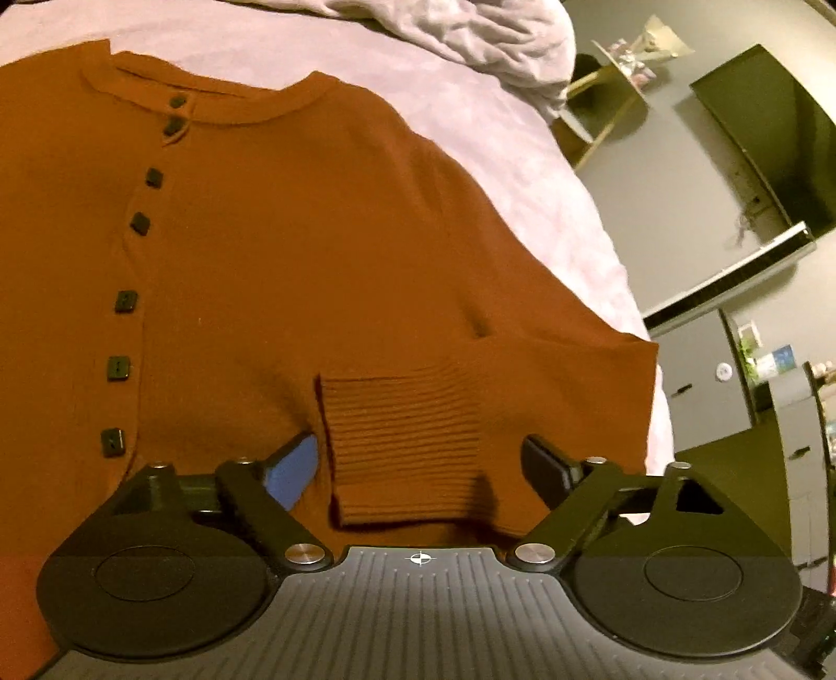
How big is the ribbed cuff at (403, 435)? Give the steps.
Physical span ≈ 6.2 cm
Edges: (400, 376), (409, 523)
Span in the image = sqrt((409 - 400)^2 + (523 - 376)^2) = 147 px
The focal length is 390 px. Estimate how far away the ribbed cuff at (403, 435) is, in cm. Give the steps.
Depth = focal length * physical span / span in the image = 390 * 6.2 / 147 = 16.4 cm
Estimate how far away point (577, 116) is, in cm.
178.0
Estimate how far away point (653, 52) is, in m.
1.203
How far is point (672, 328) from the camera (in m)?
1.126
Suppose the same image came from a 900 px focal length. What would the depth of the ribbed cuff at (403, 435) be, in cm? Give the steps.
Depth = focal length * physical span / span in the image = 900 * 6.2 / 147 = 38.0 cm
